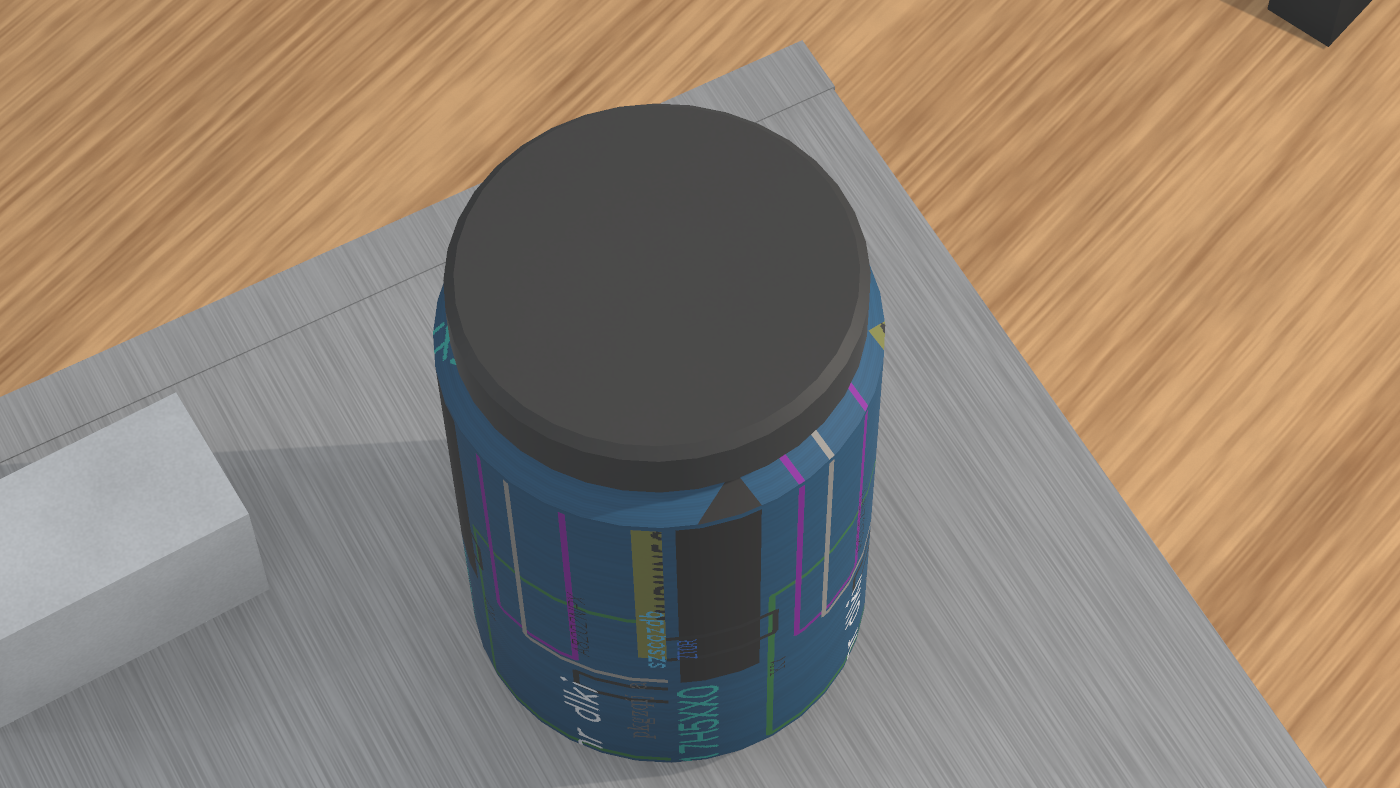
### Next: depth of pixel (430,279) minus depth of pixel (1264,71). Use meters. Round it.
-1.3 m

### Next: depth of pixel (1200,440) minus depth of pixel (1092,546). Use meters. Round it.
1.2 m

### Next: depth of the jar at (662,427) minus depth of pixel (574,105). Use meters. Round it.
-1.4 m

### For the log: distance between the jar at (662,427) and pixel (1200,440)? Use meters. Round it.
1.3 m

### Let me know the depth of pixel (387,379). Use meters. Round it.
0.7 m

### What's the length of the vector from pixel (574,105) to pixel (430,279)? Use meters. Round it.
1.3 m

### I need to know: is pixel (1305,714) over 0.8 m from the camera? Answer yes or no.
yes

